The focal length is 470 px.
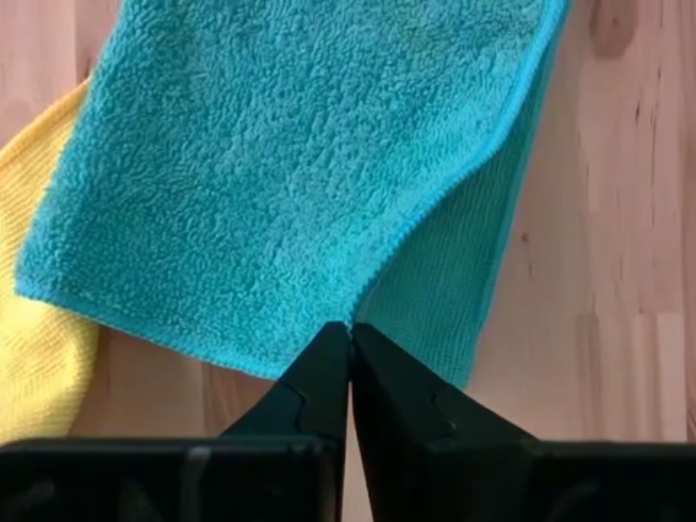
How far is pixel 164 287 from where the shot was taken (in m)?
0.146

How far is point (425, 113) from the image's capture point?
154 millimetres

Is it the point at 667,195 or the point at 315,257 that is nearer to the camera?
the point at 315,257

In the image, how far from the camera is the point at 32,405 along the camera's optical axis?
0.151 metres

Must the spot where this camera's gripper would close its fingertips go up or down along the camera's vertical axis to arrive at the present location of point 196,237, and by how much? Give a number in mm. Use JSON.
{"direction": "up", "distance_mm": 28}

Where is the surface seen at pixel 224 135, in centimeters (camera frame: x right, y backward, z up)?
(-4.0, -14.9, 4.0)

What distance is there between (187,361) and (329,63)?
0.115 metres

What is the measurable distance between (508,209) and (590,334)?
0.058 metres

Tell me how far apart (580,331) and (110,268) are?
16.6 cm

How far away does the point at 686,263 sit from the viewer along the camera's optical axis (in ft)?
0.597

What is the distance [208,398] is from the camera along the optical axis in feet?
0.558

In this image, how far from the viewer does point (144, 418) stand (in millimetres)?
168

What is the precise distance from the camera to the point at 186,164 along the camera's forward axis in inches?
5.78

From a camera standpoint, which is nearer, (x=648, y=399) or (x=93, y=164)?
(x=93, y=164)

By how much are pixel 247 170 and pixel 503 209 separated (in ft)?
0.290

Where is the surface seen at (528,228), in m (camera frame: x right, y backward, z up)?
(0.066, -0.178, 0.012)

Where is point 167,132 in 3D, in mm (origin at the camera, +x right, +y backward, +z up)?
(-58, -145, 41)

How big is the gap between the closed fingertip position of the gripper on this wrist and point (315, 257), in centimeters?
4.6

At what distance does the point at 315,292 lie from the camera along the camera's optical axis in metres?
0.146

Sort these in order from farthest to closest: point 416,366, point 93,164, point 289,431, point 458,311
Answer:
point 458,311 → point 93,164 → point 416,366 → point 289,431

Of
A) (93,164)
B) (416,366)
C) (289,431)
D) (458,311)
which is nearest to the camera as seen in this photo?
(289,431)

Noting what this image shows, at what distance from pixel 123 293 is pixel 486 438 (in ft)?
0.403

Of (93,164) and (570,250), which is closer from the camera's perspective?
(93,164)

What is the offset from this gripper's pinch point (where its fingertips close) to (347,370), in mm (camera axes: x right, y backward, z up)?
(-2, 29, 1)

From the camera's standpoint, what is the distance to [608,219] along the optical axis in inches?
7.08

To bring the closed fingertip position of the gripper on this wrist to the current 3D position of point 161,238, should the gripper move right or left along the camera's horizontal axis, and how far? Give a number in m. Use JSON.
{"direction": "left", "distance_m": 0.061}

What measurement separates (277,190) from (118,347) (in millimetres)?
84
